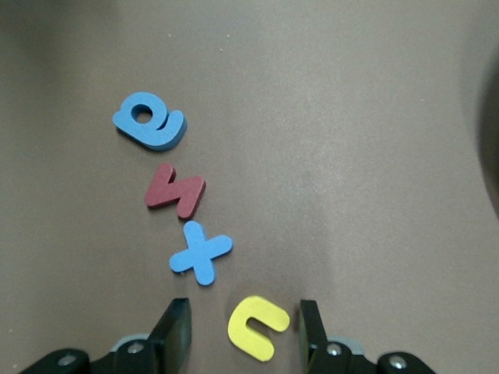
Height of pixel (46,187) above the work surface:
0.0 centimeters.
